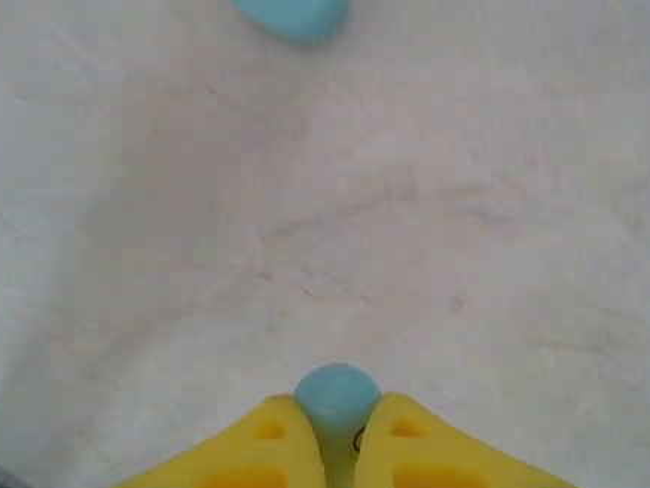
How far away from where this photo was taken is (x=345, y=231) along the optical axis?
0.262 m

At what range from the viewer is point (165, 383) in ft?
0.975

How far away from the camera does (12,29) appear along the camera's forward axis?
14.02 inches

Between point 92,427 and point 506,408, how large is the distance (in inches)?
8.41

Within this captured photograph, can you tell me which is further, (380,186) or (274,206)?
(274,206)

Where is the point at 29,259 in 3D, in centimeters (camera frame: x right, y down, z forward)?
(-17.2, 0.9, 34.0)

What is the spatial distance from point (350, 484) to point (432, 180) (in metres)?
0.177

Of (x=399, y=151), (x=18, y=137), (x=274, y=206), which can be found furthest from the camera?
(x=18, y=137)

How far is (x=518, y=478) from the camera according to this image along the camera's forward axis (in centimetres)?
6.8

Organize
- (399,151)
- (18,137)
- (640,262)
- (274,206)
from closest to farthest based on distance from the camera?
1. (640,262)
2. (399,151)
3. (274,206)
4. (18,137)

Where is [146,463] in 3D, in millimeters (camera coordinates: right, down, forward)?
(-90, 110, 300)

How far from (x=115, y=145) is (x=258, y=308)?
0.412 feet

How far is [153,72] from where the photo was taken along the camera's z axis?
310 mm

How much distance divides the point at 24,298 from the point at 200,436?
0.457ft

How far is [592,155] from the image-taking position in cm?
22.3

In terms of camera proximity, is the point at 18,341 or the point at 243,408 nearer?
the point at 243,408

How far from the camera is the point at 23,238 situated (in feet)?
1.123

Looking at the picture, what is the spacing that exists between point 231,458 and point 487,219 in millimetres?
186

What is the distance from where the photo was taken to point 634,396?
0.705ft

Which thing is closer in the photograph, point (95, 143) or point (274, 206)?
point (274, 206)

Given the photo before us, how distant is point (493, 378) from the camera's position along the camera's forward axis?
0.770ft

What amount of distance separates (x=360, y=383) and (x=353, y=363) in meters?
0.171

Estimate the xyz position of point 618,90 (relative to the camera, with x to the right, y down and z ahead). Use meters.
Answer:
(0.113, -0.059, 0.220)
